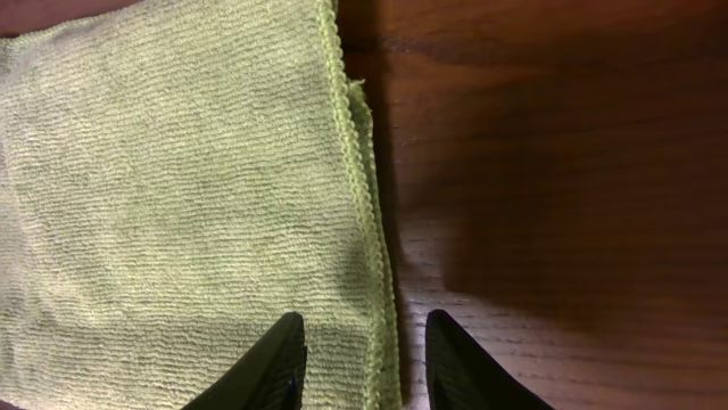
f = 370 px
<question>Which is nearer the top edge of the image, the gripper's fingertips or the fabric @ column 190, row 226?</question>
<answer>the fabric @ column 190, row 226</answer>
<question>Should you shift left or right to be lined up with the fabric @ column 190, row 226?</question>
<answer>left</answer>
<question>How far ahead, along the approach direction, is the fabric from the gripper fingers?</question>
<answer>~4.5 cm</answer>
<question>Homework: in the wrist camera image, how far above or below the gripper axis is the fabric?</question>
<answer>0.9 cm up</answer>
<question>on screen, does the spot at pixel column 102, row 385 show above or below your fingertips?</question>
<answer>below</answer>
